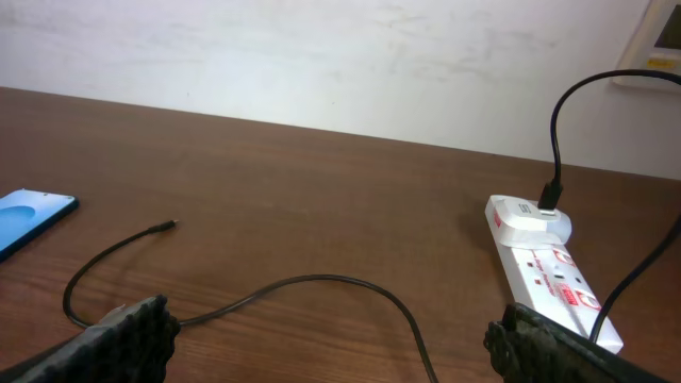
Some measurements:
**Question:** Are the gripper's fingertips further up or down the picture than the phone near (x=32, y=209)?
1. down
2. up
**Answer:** 1

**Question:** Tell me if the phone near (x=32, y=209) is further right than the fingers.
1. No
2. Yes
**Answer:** 1

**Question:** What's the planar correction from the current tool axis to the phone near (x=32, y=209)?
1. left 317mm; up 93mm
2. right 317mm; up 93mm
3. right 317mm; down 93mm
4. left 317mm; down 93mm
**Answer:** 4

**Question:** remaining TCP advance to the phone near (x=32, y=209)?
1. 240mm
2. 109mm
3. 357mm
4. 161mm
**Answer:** 1

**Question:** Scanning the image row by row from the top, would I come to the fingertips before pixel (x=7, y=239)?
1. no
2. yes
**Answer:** 1

